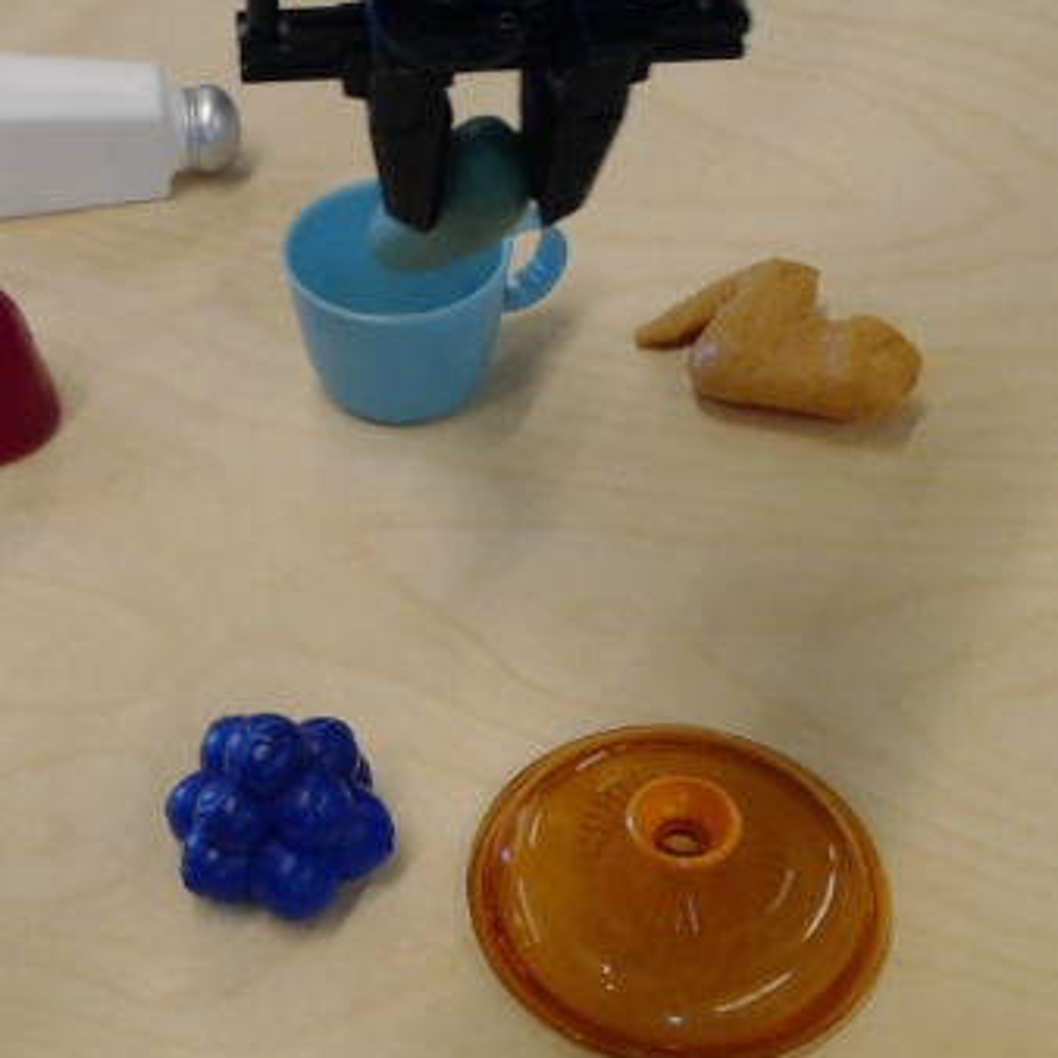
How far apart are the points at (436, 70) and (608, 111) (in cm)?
3.8
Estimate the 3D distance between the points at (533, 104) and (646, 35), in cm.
3.8
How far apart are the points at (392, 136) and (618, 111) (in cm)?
4.5
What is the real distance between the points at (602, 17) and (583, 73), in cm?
1.1
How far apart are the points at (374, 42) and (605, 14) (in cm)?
4.6
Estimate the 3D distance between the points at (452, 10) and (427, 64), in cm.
1.6
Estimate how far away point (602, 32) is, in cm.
36.6
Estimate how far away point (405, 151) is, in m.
0.38
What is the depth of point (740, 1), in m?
0.38
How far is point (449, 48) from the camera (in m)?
0.37
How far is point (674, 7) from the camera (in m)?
0.38
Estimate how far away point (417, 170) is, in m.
0.39
